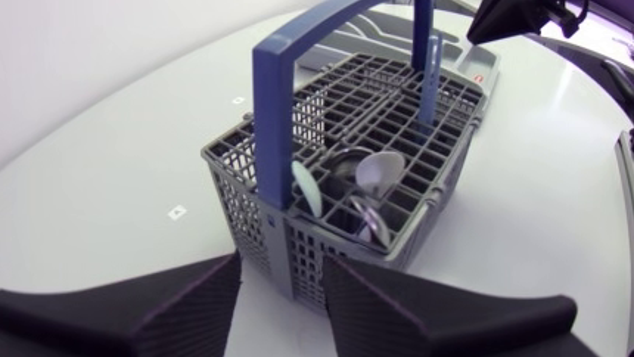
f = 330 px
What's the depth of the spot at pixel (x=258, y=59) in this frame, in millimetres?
Estimated at 141 millimetres.
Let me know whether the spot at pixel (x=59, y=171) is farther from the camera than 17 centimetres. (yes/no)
yes
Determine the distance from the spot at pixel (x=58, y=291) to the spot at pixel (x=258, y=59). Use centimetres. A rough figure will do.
Somewhere around 31 centimetres.
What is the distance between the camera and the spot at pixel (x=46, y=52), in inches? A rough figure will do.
Somewhere near 16 inches.
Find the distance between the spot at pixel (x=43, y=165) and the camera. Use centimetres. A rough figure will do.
About 40 centimetres.
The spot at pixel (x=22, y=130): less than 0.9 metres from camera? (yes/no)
yes
